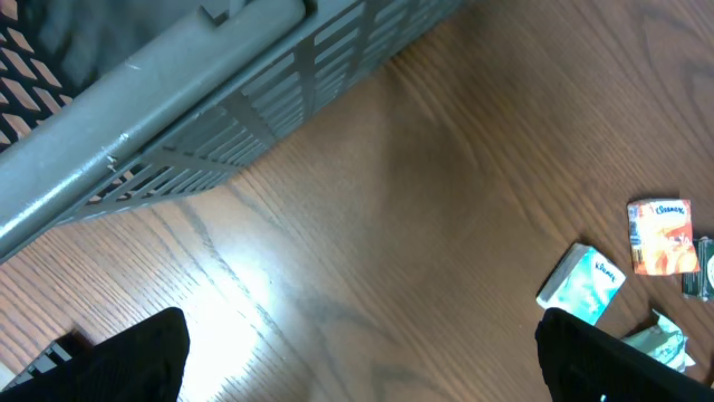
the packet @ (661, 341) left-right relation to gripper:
right
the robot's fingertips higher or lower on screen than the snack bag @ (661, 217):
lower
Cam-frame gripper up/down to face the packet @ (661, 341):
down
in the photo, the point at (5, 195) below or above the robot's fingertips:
above
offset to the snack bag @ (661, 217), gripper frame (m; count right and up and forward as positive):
0.30, -0.10, 0.24
